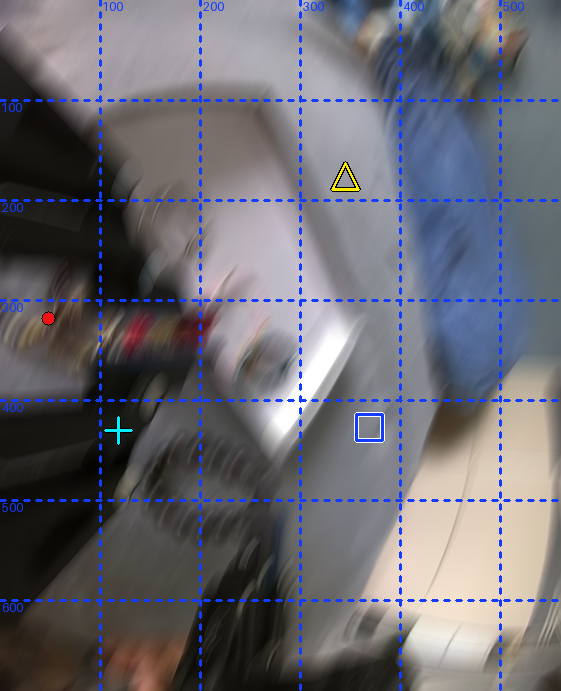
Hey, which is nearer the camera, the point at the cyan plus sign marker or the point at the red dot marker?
point at the cyan plus sign marker
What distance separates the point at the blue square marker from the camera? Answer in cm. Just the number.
47.8
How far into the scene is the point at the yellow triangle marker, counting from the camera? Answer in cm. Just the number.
40.9
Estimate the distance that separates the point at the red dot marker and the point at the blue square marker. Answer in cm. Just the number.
47.8
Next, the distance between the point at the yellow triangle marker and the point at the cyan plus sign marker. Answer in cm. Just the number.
47.6
